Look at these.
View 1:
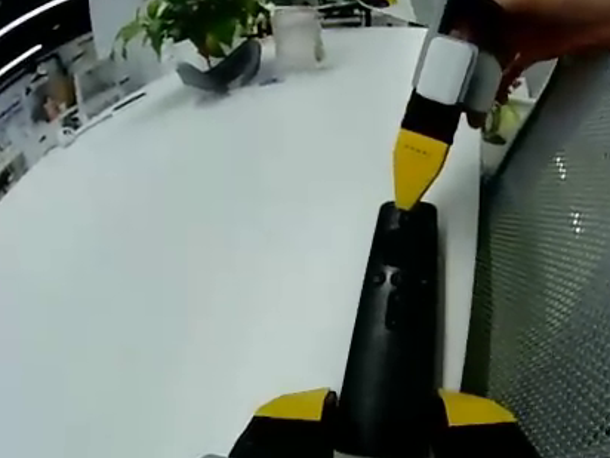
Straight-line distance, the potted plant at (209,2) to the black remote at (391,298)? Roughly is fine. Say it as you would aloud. Twenty-five inches.
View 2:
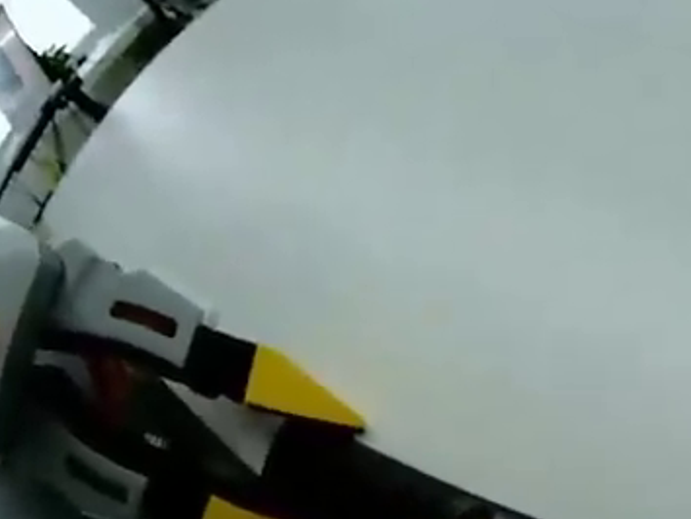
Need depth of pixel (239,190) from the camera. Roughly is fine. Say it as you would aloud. Eleven inches.
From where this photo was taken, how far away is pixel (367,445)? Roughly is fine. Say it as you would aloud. Six inches.
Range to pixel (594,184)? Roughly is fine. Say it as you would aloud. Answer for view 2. Six inches.
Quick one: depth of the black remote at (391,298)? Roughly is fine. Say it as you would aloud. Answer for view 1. Five inches.
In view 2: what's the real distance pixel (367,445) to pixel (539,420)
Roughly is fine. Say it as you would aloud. Three inches.
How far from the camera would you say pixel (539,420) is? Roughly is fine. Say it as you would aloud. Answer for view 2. Five inches.
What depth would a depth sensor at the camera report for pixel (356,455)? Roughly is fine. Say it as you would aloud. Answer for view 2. Five inches.
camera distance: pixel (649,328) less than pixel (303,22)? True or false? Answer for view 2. True.
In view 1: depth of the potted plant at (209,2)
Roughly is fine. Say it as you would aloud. Nineteen inches.
